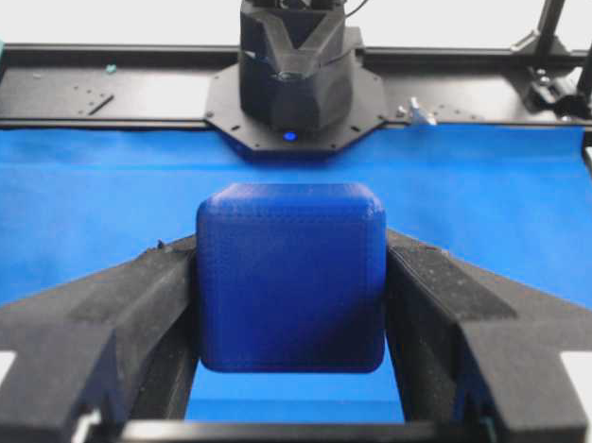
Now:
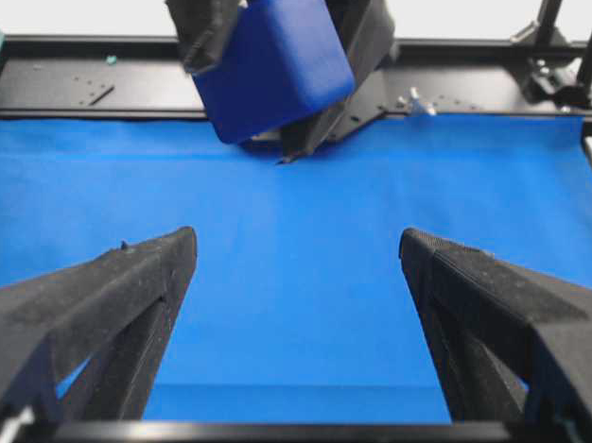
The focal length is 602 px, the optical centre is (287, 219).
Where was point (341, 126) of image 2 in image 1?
[341, 136]
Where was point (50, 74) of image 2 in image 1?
[50, 82]
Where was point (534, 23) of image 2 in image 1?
[535, 31]
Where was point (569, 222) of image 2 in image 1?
[569, 234]
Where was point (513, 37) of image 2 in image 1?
[514, 46]
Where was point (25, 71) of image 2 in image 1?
[24, 80]
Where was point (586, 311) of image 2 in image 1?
on the gripper
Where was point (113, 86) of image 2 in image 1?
[112, 95]
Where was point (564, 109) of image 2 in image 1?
[564, 118]
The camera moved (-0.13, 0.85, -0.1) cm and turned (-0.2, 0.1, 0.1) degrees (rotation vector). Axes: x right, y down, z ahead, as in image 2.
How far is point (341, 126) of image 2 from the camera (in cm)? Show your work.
Match in image 1: (341, 136)
Lens distortion: small
With the camera's turn undone = (341, 136) rotated by (0.2, -0.1, -0.1) degrees = (340, 134)
Shift in y = 134 - 126 = 8 px, too small to triangulate
Depth by eye ≈ 62.9 cm
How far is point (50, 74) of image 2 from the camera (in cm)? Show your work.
Match in image 1: (50, 82)
Lens distortion: small
With the camera's turn undone = (50, 82) rotated by (0.2, -0.1, -0.1) degrees = (48, 80)
Shift in y = 80 - 74 = 6 px, too small to triangulate
Depth by eye ≈ 75.0 cm
